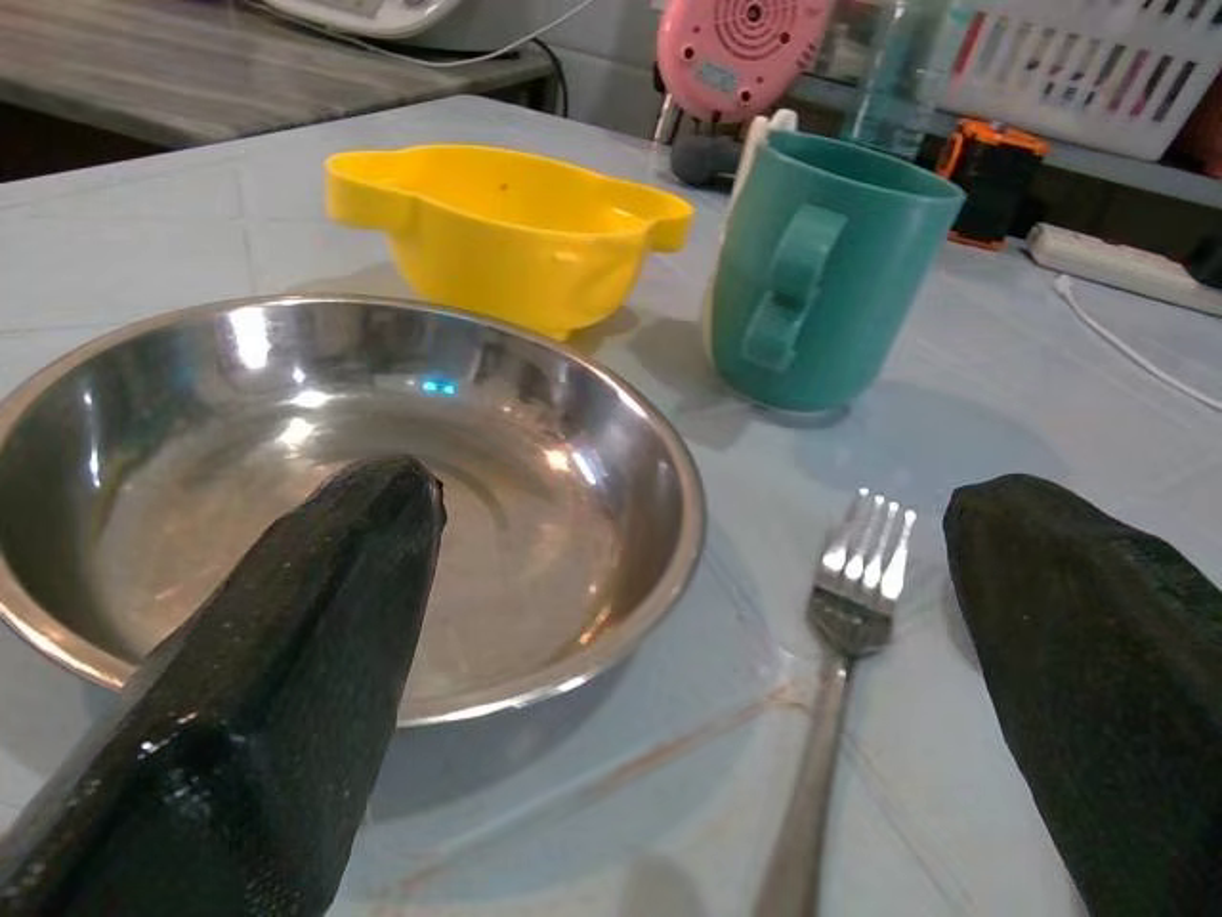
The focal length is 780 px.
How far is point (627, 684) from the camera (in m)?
0.180
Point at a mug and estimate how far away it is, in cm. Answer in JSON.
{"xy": [837, 228], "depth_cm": 25.2}
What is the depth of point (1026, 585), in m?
0.082
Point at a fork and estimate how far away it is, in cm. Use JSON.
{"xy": [860, 574], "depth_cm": 23.0}
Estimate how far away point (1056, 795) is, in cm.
7.6
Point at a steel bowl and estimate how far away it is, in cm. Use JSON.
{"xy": [155, 447], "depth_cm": 20.3}
